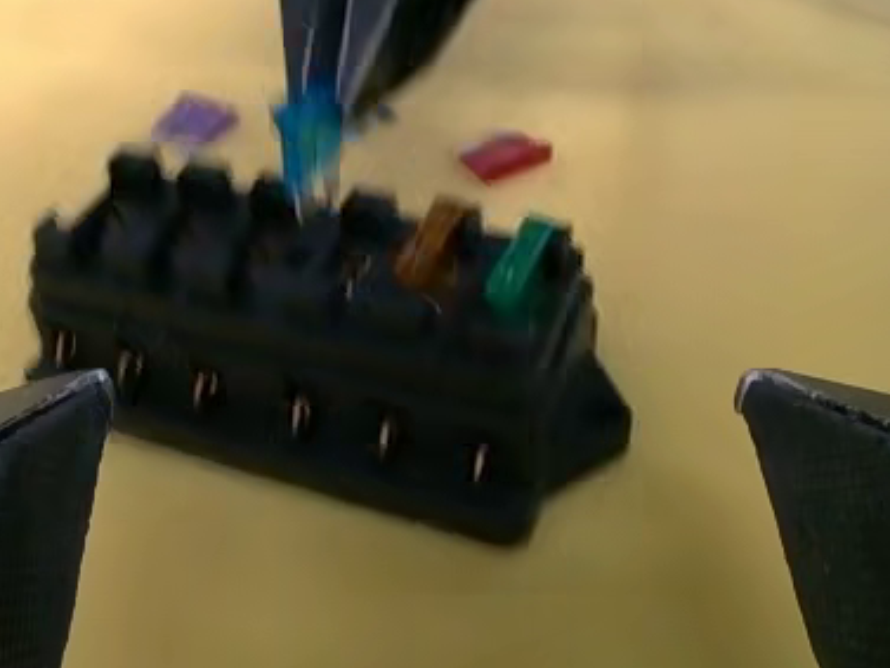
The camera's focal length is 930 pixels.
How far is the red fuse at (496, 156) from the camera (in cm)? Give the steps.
Actual span ≈ 2.1 cm
Opposite edges: (466, 167), (543, 142)
Span in the image = √((543 - 466)² + (167 - 142)²) = 81 px
Depth = focal length · actual span / span in the image = 930 · 2.1 / 81 = 24.1 cm
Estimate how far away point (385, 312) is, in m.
0.14
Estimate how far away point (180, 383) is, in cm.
16.5
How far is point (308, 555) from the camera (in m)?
0.15
